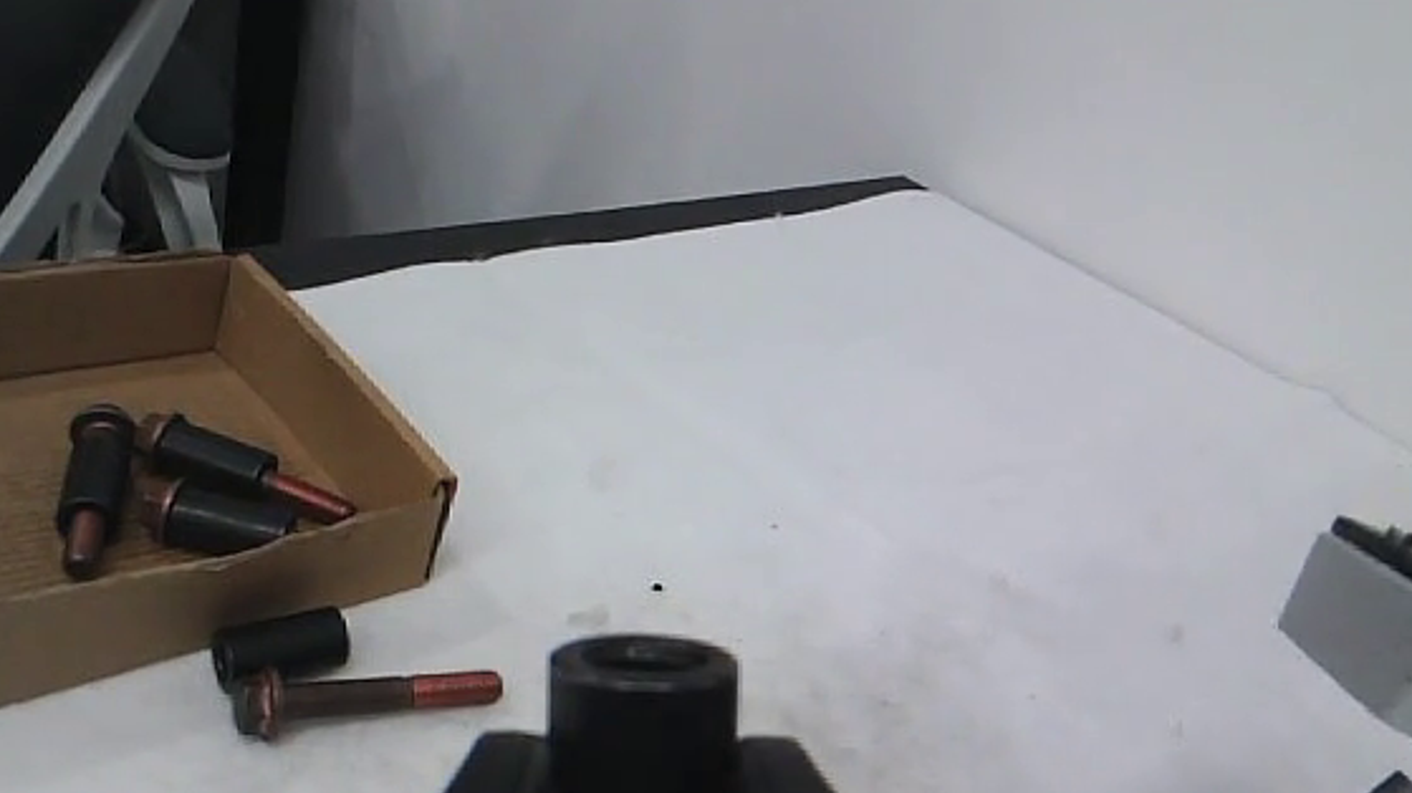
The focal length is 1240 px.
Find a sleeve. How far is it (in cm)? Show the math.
Pixel: (281, 647)
Endpoints: (213, 663), (346, 635)
Size in pixels = sqrt((346 - 213)^2 + (663 - 635)^2) = 136 px
Physical size: about 3.6 cm
Depth = focal length * physical size / size in pixels = 1240 * 3.6 / 136 = 32.8 cm
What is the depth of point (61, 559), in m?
0.372
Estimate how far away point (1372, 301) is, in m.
0.667
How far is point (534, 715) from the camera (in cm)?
36.5
